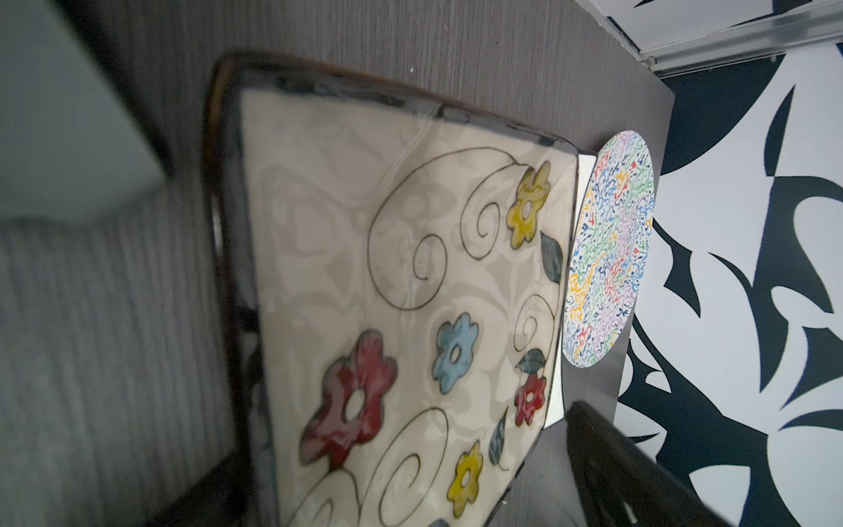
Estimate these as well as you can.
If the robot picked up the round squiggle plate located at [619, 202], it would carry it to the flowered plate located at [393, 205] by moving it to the left in the frame.
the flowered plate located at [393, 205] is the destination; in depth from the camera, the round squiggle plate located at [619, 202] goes closer
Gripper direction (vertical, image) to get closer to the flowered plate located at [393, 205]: up.
